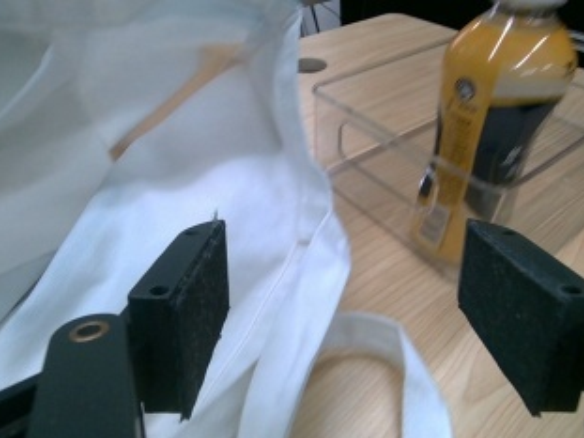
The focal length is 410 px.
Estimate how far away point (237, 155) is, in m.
0.268
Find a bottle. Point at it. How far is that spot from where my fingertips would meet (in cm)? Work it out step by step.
Where the fingertips would meet: at (337, 252), depth ≈ 11.4 cm
Bottle: at (511, 51), depth ≈ 17.7 cm
Ahead = object depth − fingertip depth = 17.7 − 11.4 = 6.3 cm
Right of the fingertips ≈ 8.2 cm
Down from the fingertips ≈ -8.4 cm
Straight-line distance = √(ahead² + right² + down²) = √(6.3² + 8.2² + (-8.4)²) = 13.3 cm
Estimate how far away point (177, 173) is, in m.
0.262
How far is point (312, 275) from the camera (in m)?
0.201
